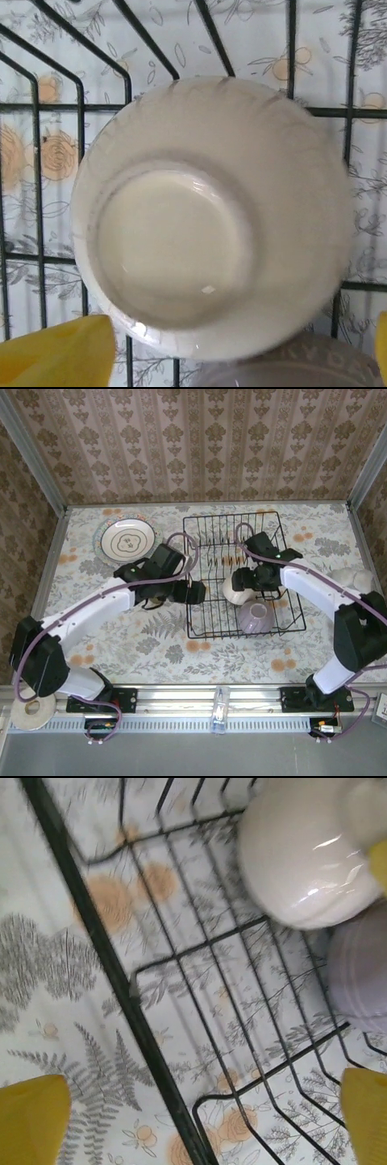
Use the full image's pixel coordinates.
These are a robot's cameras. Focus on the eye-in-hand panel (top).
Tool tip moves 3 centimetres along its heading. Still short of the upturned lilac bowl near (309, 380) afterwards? No
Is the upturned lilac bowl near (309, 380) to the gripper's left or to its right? right
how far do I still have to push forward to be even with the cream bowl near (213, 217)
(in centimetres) 1.3 centimetres in the pointing direction.
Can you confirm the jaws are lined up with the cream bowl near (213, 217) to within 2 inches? Yes
